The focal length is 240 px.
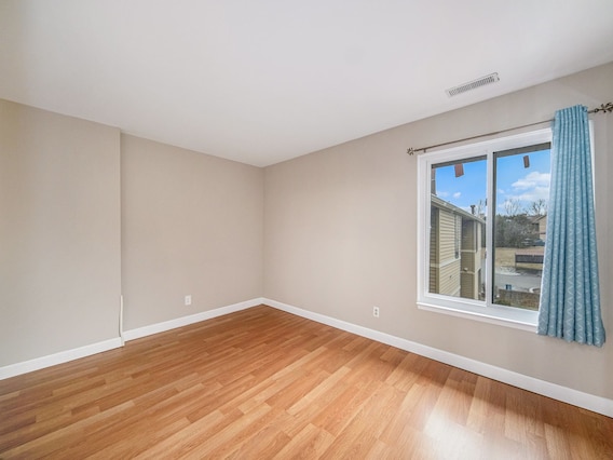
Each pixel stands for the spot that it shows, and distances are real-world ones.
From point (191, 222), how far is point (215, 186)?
2.29 feet

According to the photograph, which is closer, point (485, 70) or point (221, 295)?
point (485, 70)

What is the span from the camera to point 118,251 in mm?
2860

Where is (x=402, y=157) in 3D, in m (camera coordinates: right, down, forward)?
(1.12, -0.85, 2.75)

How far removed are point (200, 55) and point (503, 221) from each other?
2.92 metres

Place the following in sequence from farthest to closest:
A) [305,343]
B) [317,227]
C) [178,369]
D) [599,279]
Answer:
[317,227], [305,343], [178,369], [599,279]

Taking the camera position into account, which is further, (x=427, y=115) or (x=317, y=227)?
(x=317, y=227)

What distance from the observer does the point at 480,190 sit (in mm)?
2357

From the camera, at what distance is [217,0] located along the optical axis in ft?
4.24

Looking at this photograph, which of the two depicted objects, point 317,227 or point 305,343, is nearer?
point 305,343

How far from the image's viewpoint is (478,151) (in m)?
2.33

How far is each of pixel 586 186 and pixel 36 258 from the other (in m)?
4.83

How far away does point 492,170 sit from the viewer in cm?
226

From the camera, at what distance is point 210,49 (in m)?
1.64

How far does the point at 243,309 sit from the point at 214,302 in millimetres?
557

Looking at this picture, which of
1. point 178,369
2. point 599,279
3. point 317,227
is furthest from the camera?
point 317,227

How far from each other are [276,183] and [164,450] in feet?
11.8

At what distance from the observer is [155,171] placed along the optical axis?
10.7 ft

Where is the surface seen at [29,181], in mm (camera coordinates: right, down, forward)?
(-2701, -470, 2361)

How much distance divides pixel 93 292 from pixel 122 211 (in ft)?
3.23

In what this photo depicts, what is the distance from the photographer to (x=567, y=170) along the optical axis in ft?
5.80

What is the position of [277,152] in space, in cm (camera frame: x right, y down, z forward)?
(-45, -122, 374)

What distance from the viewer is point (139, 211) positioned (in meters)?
3.13
